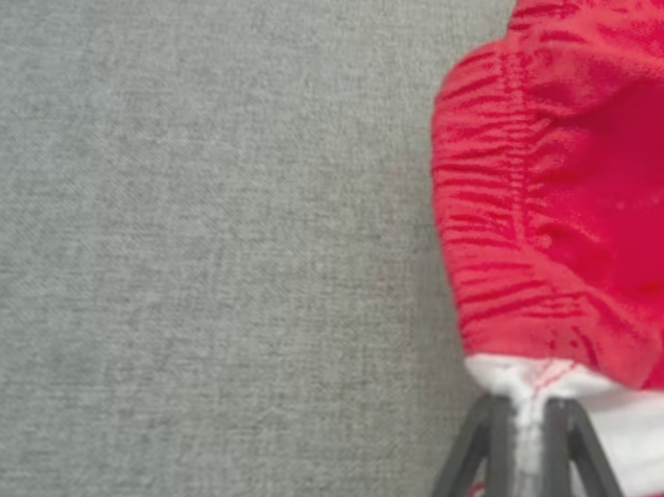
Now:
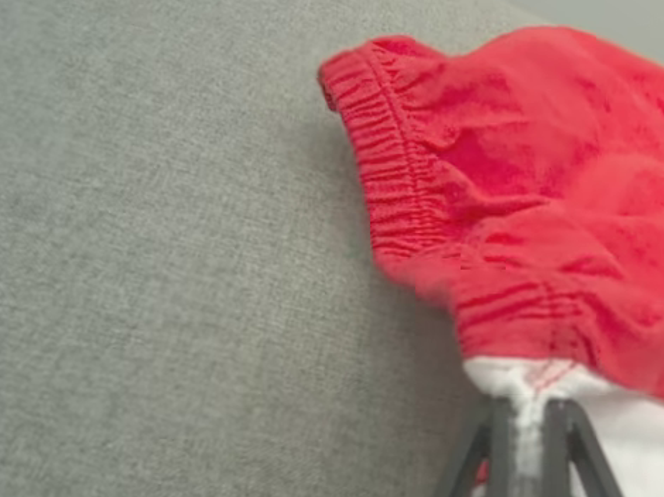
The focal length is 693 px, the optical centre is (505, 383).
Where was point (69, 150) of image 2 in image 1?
[104, 253]
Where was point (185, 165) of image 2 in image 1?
[256, 229]
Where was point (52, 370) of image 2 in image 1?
out of view
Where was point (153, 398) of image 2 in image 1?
out of view
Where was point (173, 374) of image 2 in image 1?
out of view
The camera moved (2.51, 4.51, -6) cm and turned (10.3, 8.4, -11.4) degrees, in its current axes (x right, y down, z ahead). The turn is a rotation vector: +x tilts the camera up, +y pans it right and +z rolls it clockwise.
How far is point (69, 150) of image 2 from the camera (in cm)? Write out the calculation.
Same point in image 1: (104, 253)
Lens distortion: too large to triangulate
Depth by eye ≈ 18.8 cm
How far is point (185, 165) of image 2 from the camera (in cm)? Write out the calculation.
Same point in image 1: (256, 229)
Lens distortion: small
Corrected for the turn = (256, 229) rotated by (-10.3, -8.4, 11.4) degrees = (169, 292)
Disparity in y = 292 - 165 = 127 px
Pixels from centre = 292 - 383 = -91 px
Depth = (focal length × move down - pixels from centre × move ahead) / disparity = (693 × 4.51 - (-91) × (-6)) / 127 = (3125.43 - 546) / 127 = 2579.43 / 127 = 20.3 cm
